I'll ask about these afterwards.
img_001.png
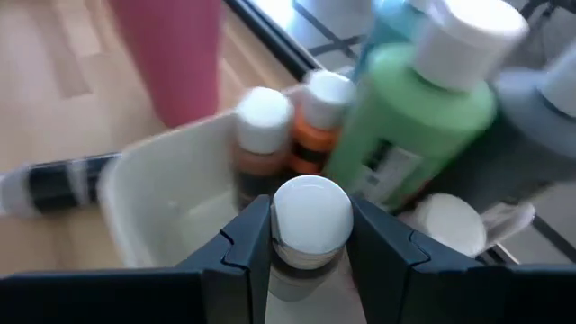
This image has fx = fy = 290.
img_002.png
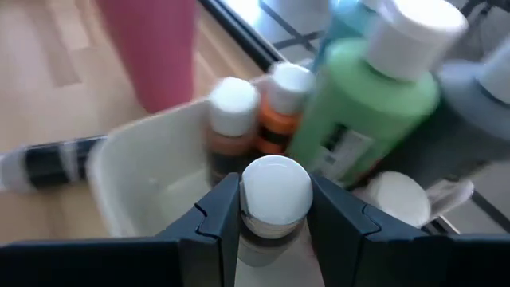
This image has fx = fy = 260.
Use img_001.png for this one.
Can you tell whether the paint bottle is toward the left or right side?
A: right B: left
A
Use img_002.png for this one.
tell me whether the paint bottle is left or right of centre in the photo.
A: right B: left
A
